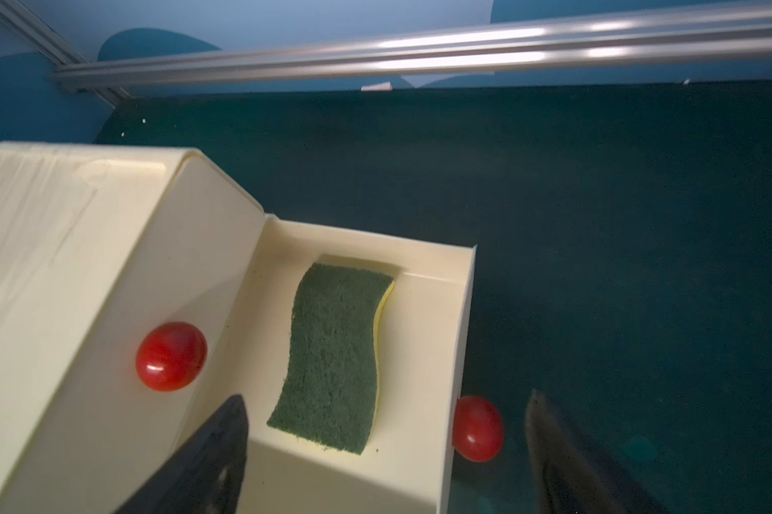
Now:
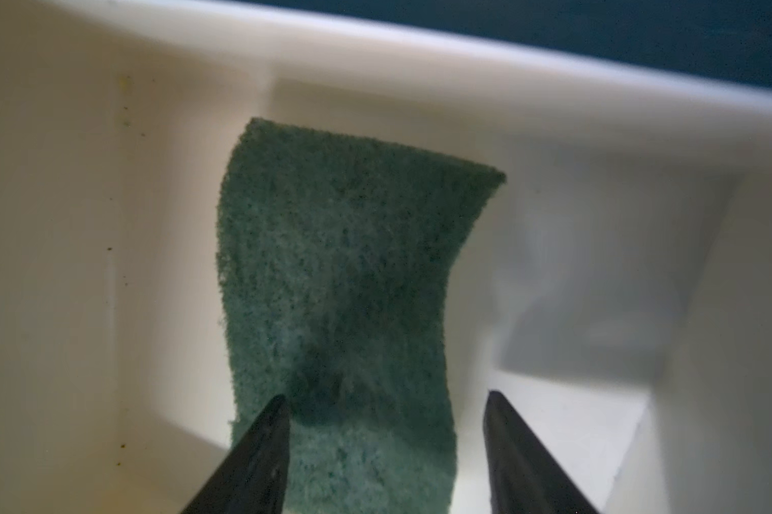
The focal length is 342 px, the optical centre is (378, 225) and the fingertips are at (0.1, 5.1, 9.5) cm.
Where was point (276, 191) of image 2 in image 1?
[319, 284]
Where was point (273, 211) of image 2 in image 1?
[317, 291]
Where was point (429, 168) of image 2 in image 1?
[370, 275]
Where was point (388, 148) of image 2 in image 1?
[358, 270]
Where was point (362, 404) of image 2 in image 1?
[342, 371]
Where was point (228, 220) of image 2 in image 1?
[300, 295]
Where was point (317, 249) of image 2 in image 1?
[331, 303]
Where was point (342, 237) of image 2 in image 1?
[340, 298]
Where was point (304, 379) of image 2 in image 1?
[319, 356]
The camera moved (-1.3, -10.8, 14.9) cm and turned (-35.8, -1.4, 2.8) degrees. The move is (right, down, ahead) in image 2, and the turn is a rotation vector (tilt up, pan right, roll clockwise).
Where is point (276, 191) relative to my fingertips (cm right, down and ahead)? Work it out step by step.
Match in image 1: (319, 284)
Lens distortion: small, but non-square pixels can throw off triangulation
Depth ≈ 9.8 cm
Right of the camera = (x - centre x) × depth / focal length = (276 - 378) × 9.8 / 342 = -2.9 cm
Down from the camera = (y - centre y) × depth / focal length = (191 - 225) × 9.8 / 342 = -1.0 cm
Offset = (right, down, depth) - fingertips = (-2.9, -1.0, 9.8) - (0.1, 5.1, 9.5) = (-3.0, -6.1, 0.3) cm
Between the fingers? no
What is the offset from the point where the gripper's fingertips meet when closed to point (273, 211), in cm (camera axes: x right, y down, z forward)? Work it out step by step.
Match in image 1: (317, 291)
Lens distortion: small
With the camera's turn undone = (317, 291) rotated by (35.8, 1.4, -2.8) degrees = (319, 70)
Disparity in y = 70 - 211 = -141 px
Pixels from centre = 70 - 225 = -155 px
Depth = (focal length × move down - pixels from centre × move ahead) / disparity = (342 × (-10.8) - (-155) × 14.9) / (-141) = (-3693.6 - (-2309.5)) / (-141) = -1384.1 / (-141) = 9.8 cm
Right of the camera = (x - centre x) × depth / focal length = (273 - 378) × 9.8 / 342 = -3.0 cm
Down from the camera = (y - centre y) × depth / focal length = (211 - 225) × 9.8 / 342 = -0.4 cm
Offset = (right, down, depth) - fingertips = (-3.0, -0.4, 9.8) - (0.1, 5.1, 9.5) = (-3.1, -5.5, 0.3) cm
Between the fingers? no
